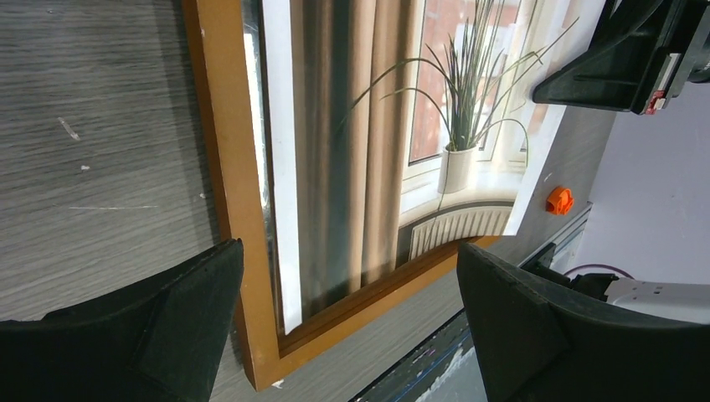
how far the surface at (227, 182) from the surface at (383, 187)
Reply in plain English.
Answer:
The estimated distance from the surface at (383, 187) to the surface at (227, 182) is 141mm.
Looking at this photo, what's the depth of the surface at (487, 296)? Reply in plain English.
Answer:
The surface at (487, 296) sits 113mm from the camera.
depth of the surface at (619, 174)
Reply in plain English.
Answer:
As far as I can tell, the surface at (619, 174) is 768mm from the camera.
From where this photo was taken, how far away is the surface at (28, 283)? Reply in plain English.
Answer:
The distance between the lens and the surface at (28, 283) is 162mm.
